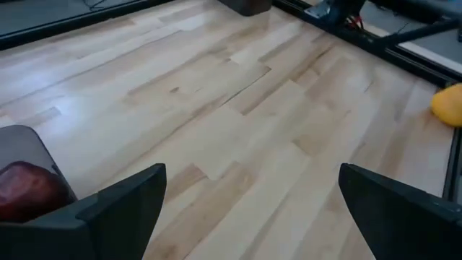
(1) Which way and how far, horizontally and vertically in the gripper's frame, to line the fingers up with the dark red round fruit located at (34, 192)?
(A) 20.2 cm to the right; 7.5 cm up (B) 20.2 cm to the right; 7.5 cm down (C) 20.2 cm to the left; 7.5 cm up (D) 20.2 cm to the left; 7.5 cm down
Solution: (D)
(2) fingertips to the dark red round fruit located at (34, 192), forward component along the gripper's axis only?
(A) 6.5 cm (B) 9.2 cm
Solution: (B)
